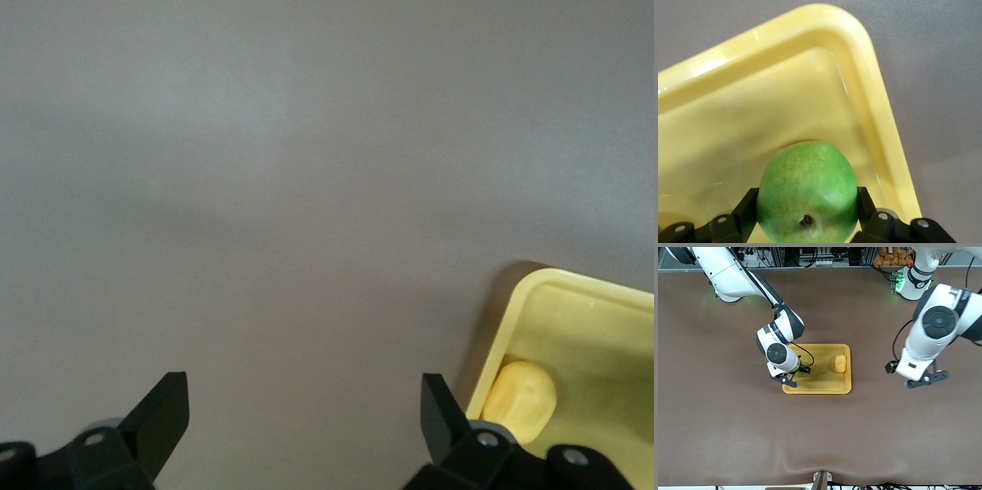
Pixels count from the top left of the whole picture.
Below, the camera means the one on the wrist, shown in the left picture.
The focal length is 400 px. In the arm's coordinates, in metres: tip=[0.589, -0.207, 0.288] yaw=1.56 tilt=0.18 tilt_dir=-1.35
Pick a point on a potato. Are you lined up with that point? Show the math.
Potato: at (519, 399)
Where the gripper would land: (365, 272)
Gap right in the picture ≈ 0.161 m
Gap up in the picture ≈ -0.130 m
Picture right, in the arm's axes = (cos(yaw), sin(yaw)) = (cos(1.56), sin(1.56)) = (0.011, 1.000)
Picture up, in the arm's axes = (-sin(yaw), cos(yaw)) = (-1.000, 0.011)
Move = gap right * picture right + gap up * picture up = 0.161 * (0.011, 1.000) + (-0.130) * (-1.000, 0.011) = (0.132, 0.160) m
Target = tip + move = (0.589, -0.207) + (0.132, 0.160) = (0.721, -0.047) m
Length of the move = sqrt(0.132^2 + 0.160^2) = 0.207 m
Lined up (within 0.02 m)? 0.207 >= 0.02, so no
